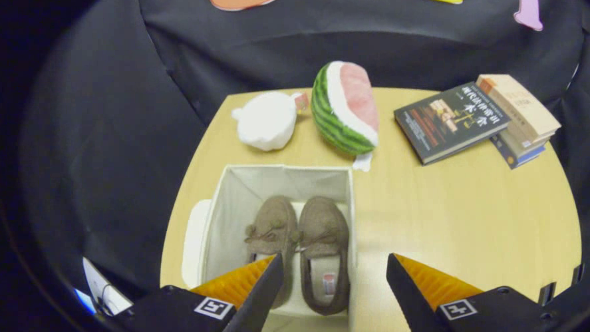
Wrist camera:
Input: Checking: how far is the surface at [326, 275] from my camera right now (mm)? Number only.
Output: 320
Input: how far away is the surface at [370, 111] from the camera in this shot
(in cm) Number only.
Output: 41.7
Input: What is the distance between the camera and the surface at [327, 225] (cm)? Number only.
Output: 30.7
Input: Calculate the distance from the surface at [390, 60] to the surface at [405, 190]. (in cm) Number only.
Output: 51.9
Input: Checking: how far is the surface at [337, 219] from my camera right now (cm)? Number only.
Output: 30.9
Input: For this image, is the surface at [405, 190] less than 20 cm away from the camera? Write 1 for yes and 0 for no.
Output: 0
